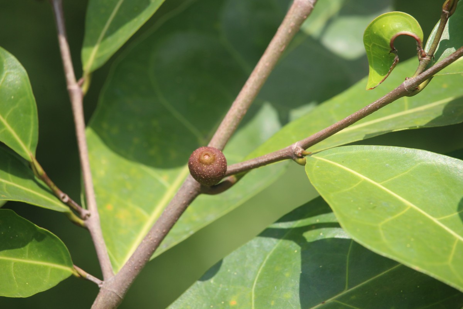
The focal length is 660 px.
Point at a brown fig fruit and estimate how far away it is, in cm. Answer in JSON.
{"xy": [207, 165], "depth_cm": 16.5}
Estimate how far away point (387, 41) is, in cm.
15.6
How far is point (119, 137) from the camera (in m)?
0.234
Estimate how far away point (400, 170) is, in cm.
15.7
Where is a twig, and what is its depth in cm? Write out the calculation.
Position in the image: (58, 190)
Opposite edges: (30, 162), (86, 218)
Size in pixels = √((86 − 30)² + (218 − 162)²) = 79 px
True size ≈ 2.2 cm
Distance from the camera = focal length × true size / size in pixels = 660 × 2.2 / 79 = 18.4 cm
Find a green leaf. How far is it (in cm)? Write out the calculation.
Position in the image: (386, 43)
Opposite edges: (367, 89), (403, 12)
Size in pixels = √((403 − 367)² + (89 − 12)²) = 85 px
True size ≈ 2.0 cm
Distance from the camera = focal length × true size / size in pixels = 660 × 2.0 / 85 = 15.5 cm
